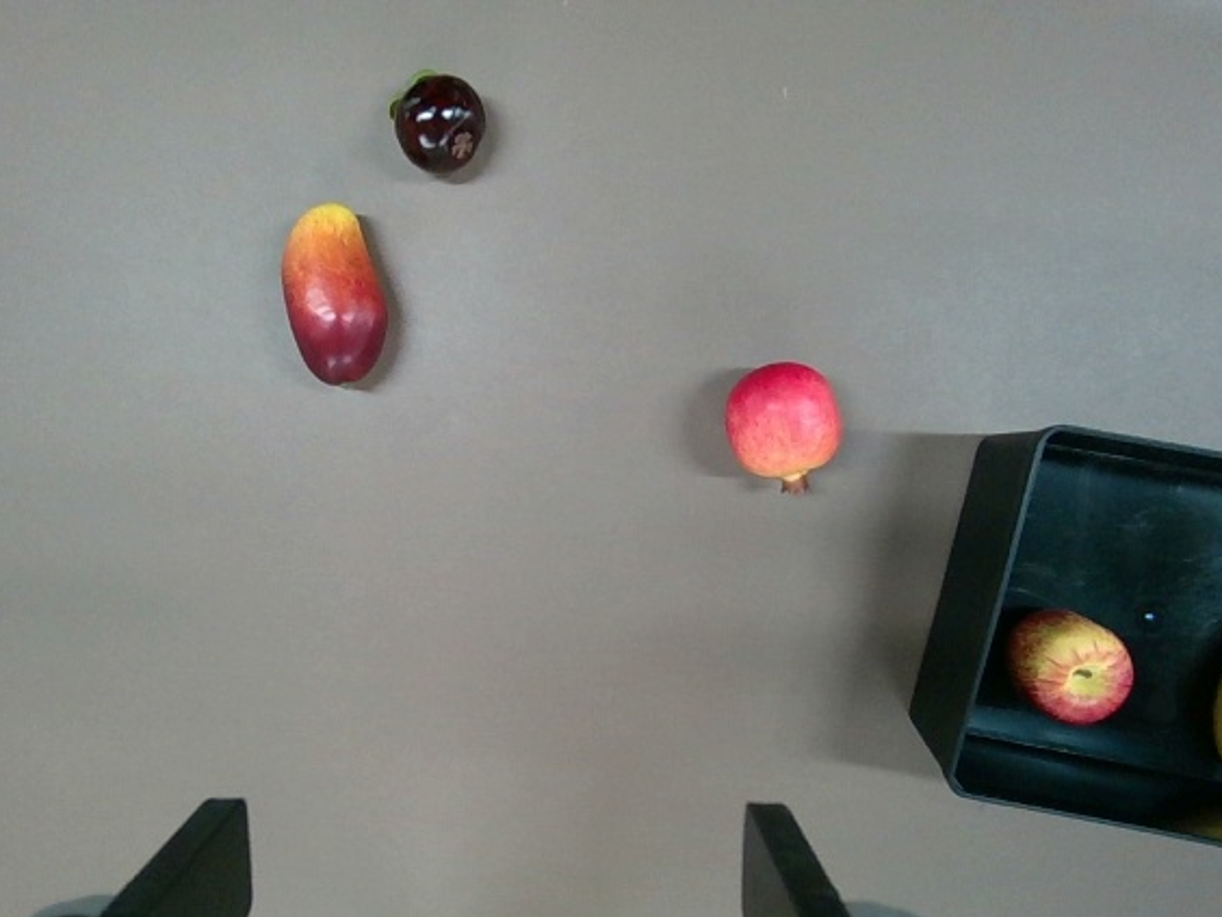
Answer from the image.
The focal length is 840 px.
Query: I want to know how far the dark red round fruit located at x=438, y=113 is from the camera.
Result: approximately 21.4 in
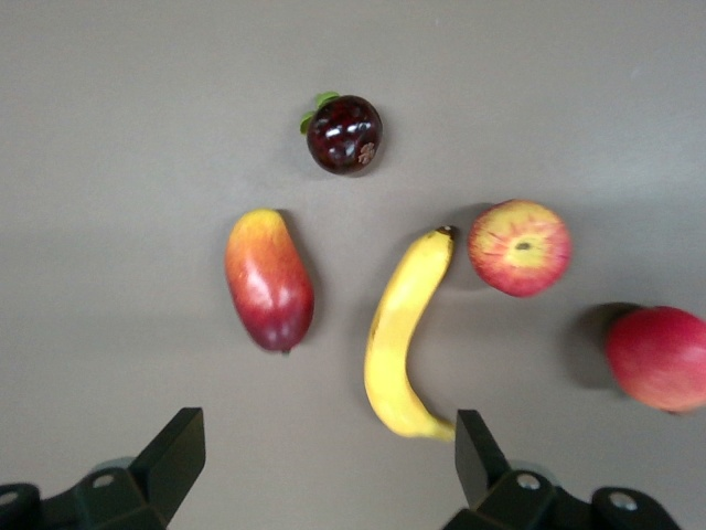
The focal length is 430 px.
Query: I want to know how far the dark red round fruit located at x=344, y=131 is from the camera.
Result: approximately 12.6 in
